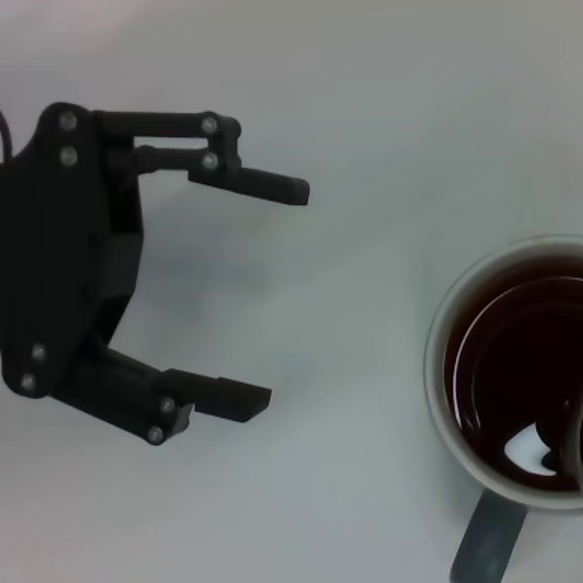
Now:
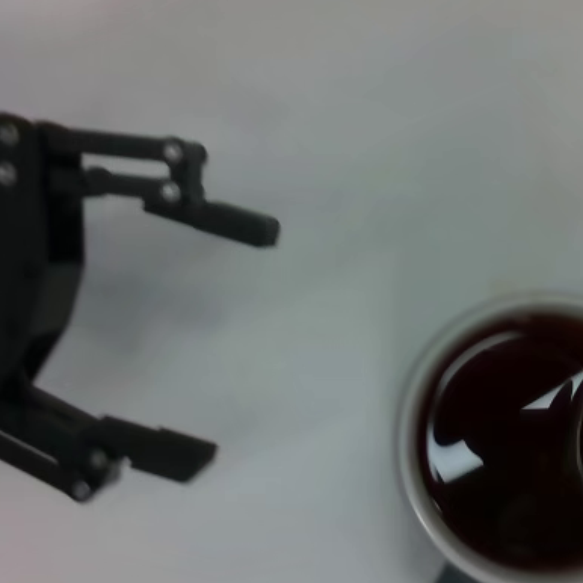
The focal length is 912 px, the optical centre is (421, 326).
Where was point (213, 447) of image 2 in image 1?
[269, 392]
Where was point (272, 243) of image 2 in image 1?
[304, 203]
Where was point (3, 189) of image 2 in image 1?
[67, 169]
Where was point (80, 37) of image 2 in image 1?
[129, 37]
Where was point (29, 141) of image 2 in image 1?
[86, 126]
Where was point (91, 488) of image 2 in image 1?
[164, 433]
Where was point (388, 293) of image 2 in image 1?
[420, 254]
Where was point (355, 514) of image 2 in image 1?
[400, 458]
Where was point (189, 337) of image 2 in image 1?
[241, 305]
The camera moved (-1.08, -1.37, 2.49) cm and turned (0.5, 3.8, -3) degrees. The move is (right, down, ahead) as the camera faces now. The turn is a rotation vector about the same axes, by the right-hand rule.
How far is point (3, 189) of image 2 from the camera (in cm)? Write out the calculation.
Match in image 1: (67, 169)
Lens distortion: too large to triangulate
Depth ≈ 23.7 cm
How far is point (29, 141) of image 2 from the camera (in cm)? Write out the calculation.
Match in image 1: (86, 126)
Lens distortion: small
Corrected for the turn = (86, 126) rotated by (-0.5, -3.8, 3) degrees = (27, 110)
Parallax in y = 110 − 141 = -31 px
Pixels from centre = 110 − 326 = -216 px
Depth = (focal length × move down − pixels from centre × move ahead) / parallax = (912 × (-1.37) − (-216) × 2.49) / (-31) = (-1249.44 − (-537.84)) / (-31) = -711.6 / (-31) = 23.0 cm
